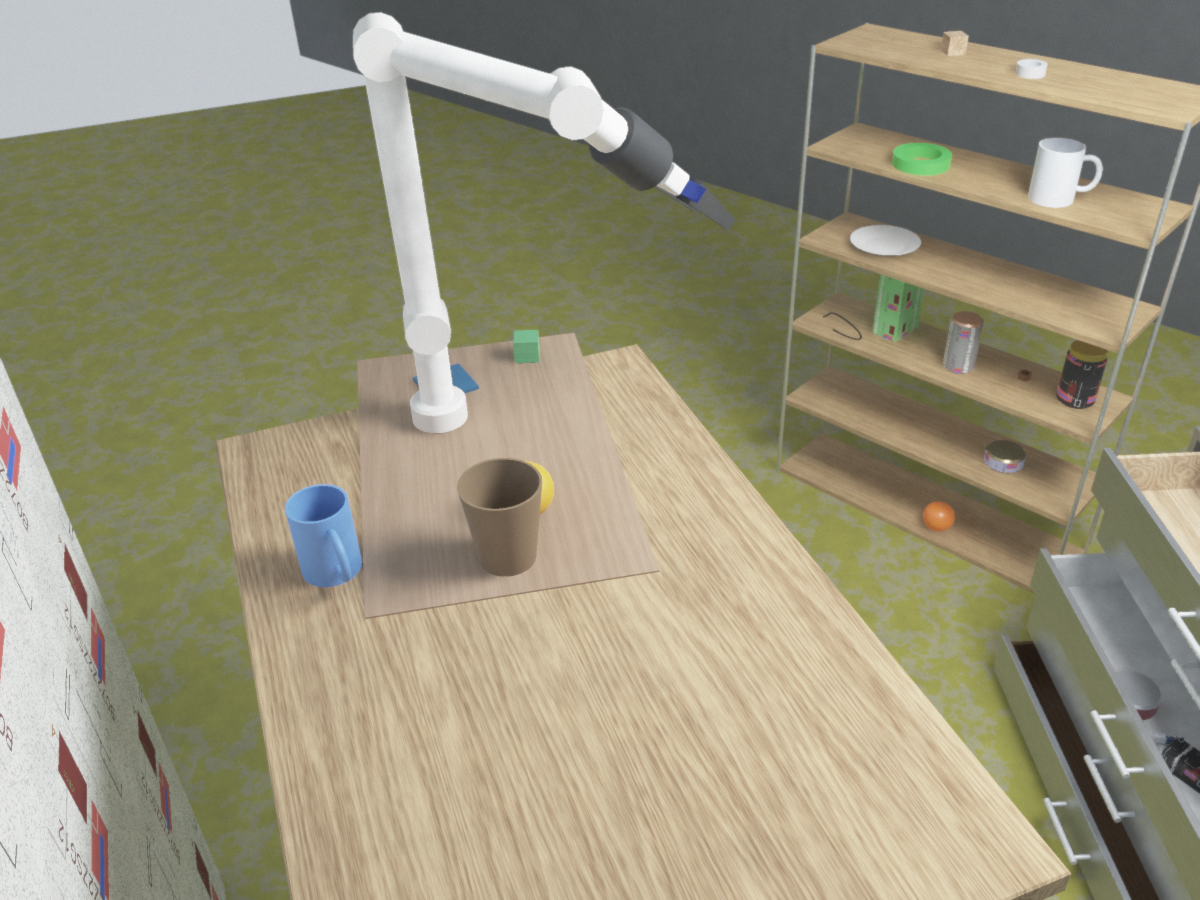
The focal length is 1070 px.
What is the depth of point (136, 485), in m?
2.810
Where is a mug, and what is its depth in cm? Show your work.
Location: (324, 539)
Opposite edges: (312, 486), (336, 585)
Span in pixels = sqrt((336 - 312)^2 + (585 - 486)^2) = 102 px
Real span ≈ 11.0 cm
Distance = focal length * real span / span in pixels = 1070 * 11.0 / 102 = 115.4 cm
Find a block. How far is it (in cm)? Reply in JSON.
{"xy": [526, 346], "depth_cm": 149.1}
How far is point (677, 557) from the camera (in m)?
1.177
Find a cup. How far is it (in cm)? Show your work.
Location: (503, 528)
Opposite edges: (491, 459), (526, 570)
Span in pixels = sqrt((526 - 491)^2 + (570 - 459)^2) = 116 px
Real span ≈ 12.5 cm
Distance = focal length * real span / span in pixels = 1070 * 12.5 / 116 = 115.3 cm
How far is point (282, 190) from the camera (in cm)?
436.9
